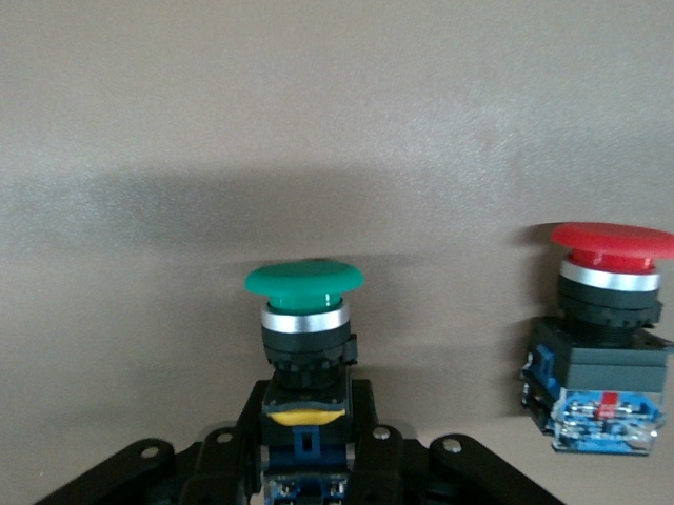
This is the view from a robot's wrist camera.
red-capped button in frame - Yes
camera-to-pixel (596, 115) distance - 14.7 centimeters
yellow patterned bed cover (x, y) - Not found
depth of pixel (468, 464) - 10.1 centimeters
